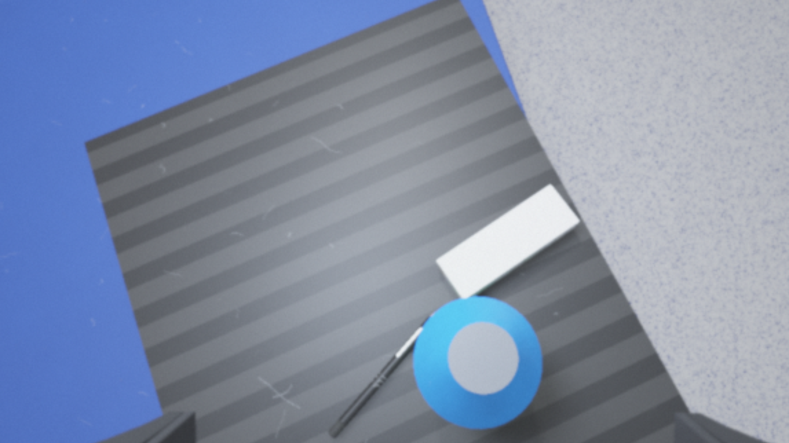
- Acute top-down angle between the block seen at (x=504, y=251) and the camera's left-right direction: 33°
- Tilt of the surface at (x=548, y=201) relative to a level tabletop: 0°
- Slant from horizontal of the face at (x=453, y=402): 61°
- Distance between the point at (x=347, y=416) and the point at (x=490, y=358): 21 centimetres
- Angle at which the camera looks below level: 72°
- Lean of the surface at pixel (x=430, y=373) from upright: 29°
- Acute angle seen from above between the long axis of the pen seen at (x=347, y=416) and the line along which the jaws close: 49°
